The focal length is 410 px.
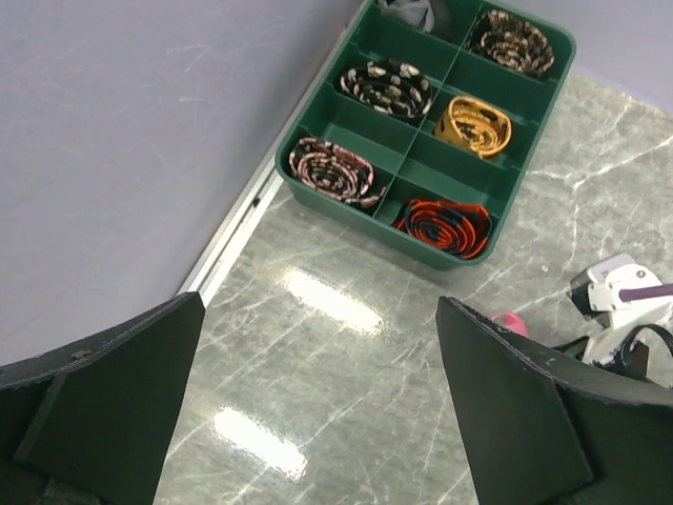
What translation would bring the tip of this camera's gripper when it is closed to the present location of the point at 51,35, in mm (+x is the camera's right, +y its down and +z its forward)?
(-142, -133, 63)

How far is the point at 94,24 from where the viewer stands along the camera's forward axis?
9.13 inches

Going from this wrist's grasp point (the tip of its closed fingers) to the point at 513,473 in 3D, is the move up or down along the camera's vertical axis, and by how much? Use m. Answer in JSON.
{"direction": "down", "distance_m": 0.028}

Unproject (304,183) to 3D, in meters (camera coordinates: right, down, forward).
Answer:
(-0.031, -0.073, 0.418)

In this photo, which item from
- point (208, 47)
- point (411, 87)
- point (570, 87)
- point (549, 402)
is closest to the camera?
point (549, 402)

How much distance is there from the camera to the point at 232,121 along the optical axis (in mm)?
425

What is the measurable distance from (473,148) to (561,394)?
40.2 centimetres

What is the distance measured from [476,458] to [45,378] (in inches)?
3.94

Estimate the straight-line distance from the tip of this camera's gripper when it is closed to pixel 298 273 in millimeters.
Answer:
330

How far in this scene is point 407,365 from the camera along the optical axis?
0.452m

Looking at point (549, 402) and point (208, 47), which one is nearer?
point (549, 402)

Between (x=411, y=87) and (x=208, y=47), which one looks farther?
(x=411, y=87)

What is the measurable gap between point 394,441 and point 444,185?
29.8 centimetres

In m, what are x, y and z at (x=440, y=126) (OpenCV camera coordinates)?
(0.117, -0.143, 0.458)

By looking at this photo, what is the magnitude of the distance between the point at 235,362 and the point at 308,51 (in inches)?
15.05

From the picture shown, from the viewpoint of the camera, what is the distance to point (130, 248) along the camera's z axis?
0.370m

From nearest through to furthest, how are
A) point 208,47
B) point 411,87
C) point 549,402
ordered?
1. point 549,402
2. point 208,47
3. point 411,87

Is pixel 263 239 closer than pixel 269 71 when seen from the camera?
No

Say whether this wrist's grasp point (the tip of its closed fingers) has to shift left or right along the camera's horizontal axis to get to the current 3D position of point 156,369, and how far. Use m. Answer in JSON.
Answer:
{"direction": "left", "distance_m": 0.043}

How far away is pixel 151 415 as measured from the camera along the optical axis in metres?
0.109

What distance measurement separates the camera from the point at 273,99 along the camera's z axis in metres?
0.484

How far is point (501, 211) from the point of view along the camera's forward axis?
0.417 meters

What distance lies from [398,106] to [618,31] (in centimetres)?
27.5

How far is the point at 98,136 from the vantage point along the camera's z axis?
10.78 inches

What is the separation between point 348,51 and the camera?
18.38 inches

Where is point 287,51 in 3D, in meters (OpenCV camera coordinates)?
(-0.053, -0.228, 0.457)

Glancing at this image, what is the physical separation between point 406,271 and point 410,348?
87mm
